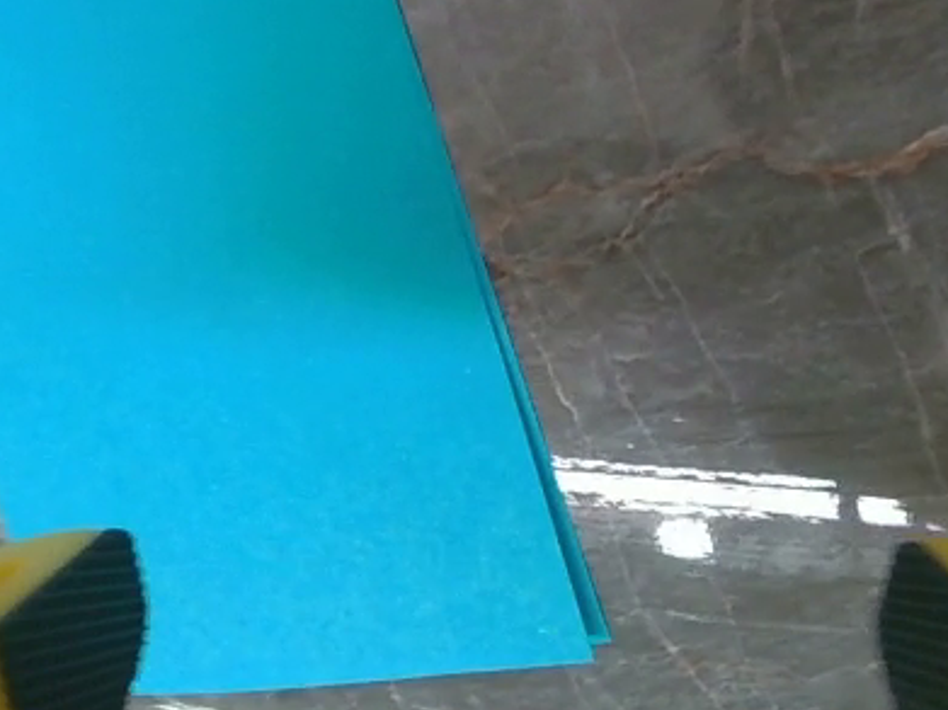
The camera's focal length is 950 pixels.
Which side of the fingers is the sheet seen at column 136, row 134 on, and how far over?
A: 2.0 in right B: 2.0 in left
B
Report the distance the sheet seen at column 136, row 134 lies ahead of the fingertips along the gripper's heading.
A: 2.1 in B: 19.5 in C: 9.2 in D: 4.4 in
A
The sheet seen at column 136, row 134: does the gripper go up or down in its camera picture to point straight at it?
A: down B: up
B
